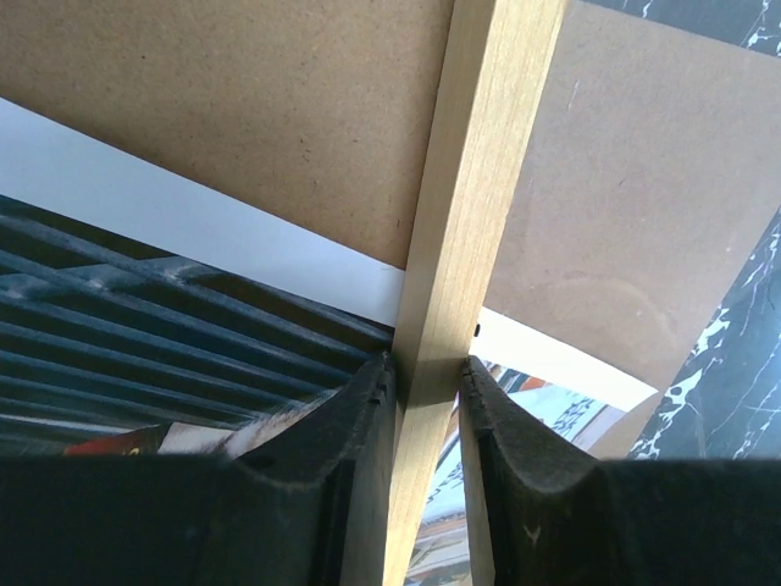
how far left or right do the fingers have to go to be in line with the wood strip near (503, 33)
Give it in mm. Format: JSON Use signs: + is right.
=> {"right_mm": 15}
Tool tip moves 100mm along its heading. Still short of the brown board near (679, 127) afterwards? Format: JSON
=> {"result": false}
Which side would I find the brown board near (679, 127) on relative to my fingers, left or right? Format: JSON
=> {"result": "right"}
